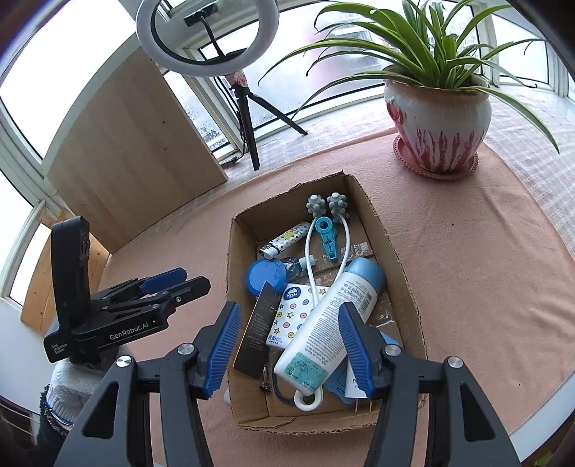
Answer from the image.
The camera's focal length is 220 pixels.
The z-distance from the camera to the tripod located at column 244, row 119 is 396 mm.
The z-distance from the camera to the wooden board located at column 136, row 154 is 409 mm.
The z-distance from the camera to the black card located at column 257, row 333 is 211 mm.
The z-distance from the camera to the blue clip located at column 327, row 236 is 260 mm.
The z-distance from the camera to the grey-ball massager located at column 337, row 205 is 260 mm.
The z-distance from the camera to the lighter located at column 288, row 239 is 274 mm.
